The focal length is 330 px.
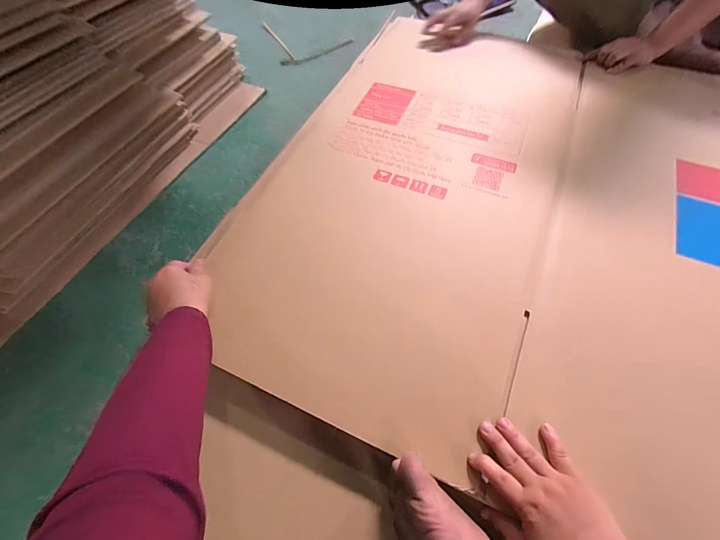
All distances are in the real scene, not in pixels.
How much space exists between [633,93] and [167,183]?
99.1 cm

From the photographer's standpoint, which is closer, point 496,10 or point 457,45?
point 457,45

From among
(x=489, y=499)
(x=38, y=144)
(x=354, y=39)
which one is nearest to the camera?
(x=489, y=499)

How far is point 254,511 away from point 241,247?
351 millimetres

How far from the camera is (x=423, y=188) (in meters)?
0.564

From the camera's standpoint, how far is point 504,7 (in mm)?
1022

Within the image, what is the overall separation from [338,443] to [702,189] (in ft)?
2.355

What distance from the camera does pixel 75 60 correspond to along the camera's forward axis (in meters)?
0.568

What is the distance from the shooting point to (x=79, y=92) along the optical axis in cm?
59.1

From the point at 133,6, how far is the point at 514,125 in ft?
2.469

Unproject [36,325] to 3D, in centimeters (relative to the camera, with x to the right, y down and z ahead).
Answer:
(-54.0, 9.3, 55.9)

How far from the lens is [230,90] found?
0.846 meters

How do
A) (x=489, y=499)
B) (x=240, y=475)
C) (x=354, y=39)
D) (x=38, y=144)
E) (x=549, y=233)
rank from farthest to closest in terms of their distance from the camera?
(x=354, y=39) → (x=38, y=144) → (x=549, y=233) → (x=240, y=475) → (x=489, y=499)

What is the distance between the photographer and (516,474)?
357 mm

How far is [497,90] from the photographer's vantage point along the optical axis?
680 millimetres

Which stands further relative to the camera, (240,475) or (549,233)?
(549,233)

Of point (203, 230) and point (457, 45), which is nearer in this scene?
point (203, 230)

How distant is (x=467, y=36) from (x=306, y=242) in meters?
0.655

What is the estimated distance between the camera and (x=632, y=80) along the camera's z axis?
2.327ft

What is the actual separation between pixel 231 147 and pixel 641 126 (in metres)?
0.831

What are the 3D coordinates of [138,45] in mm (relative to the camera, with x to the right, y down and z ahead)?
(-427, -433, 646)

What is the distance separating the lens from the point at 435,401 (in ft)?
1.369

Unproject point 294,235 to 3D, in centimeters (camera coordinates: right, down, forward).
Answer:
(-10.3, -5.4, 52.4)
